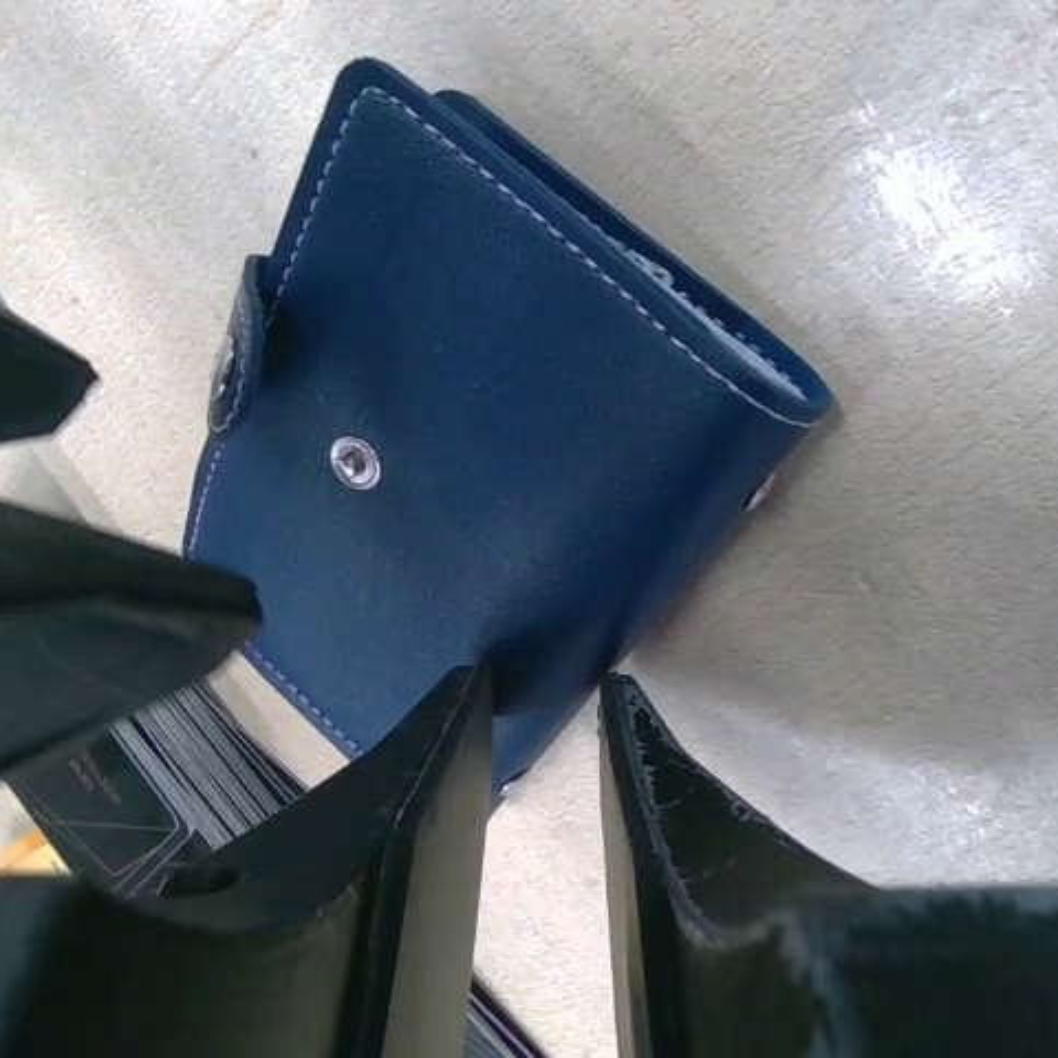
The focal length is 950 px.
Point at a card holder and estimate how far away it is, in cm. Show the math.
Pixel: (512, 413)
Edges: (238, 288), (656, 620)
Apparent size = √((656 − 238)² + (620 − 288)²) = 534 px
Physical size ≈ 7.9 cm
Distance = focal length × physical size / apparent size = 950 × 7.9 / 534 = 14.1 cm
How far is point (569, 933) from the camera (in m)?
0.187
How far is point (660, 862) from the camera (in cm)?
7.6
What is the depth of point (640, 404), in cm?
12.1
